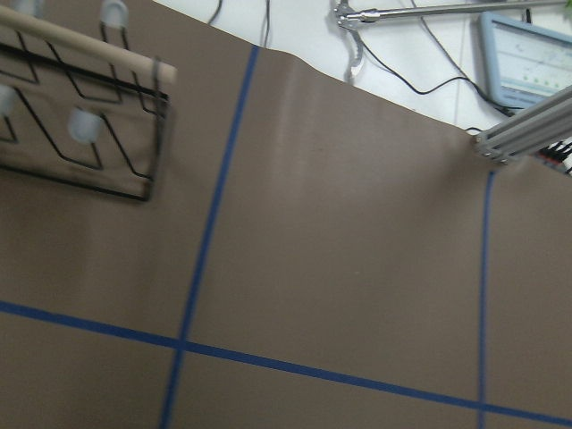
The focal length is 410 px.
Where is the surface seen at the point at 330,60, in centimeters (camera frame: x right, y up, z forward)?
(7.8, 27.4, 72.8)

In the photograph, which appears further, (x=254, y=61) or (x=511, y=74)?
(x=511, y=74)

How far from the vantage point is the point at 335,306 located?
51.6 cm

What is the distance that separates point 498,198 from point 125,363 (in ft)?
1.83

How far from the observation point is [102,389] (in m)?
0.42

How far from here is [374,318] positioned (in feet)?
1.73

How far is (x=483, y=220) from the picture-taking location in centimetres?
61.1

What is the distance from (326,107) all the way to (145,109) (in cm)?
24.0

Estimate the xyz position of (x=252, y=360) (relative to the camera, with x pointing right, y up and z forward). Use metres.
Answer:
(-0.038, -0.164, 0.472)

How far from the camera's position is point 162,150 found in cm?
49.4

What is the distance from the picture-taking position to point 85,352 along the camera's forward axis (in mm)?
426

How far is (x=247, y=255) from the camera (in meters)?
0.50

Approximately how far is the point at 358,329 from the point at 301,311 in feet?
0.26

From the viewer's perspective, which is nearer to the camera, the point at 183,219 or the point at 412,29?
the point at 183,219

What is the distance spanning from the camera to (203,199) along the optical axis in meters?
0.50

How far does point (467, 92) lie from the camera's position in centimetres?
80.6

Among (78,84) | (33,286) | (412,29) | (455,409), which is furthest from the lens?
(412,29)

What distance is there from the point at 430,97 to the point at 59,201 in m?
0.64

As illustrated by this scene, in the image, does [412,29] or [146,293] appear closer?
[146,293]

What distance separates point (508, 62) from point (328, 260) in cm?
61.8

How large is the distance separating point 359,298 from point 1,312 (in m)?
0.40

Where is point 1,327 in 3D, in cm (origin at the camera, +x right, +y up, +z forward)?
(-28.3, -11.1, 41.0)

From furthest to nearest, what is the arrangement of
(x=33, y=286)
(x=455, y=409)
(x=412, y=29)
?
(x=412, y=29)
(x=455, y=409)
(x=33, y=286)
